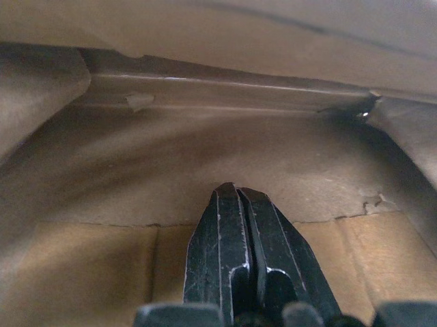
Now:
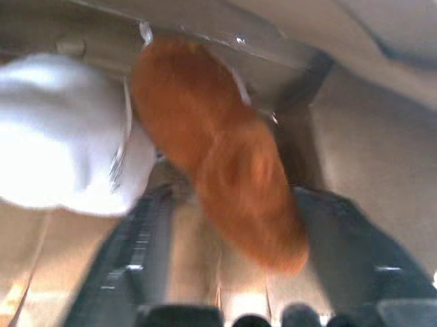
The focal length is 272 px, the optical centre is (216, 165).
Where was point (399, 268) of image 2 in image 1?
on the gripper
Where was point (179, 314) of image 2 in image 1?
on the gripper
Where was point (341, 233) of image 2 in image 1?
on the gripper
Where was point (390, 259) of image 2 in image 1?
on the gripper
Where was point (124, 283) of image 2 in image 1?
on the gripper
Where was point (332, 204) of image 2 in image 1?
on the gripper
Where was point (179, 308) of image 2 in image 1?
on the gripper
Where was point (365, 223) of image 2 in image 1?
on the gripper
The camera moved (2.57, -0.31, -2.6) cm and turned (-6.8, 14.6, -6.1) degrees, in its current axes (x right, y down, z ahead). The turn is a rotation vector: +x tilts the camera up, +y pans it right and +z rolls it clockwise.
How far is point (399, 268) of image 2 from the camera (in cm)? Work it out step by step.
Same point in image 1: it moves with the camera, so can't triangulate
Depth by eye ≈ 6.3 cm
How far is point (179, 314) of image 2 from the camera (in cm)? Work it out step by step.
Same point in image 1: it moves with the camera, so can't triangulate
Depth by eye ≈ 5.7 cm
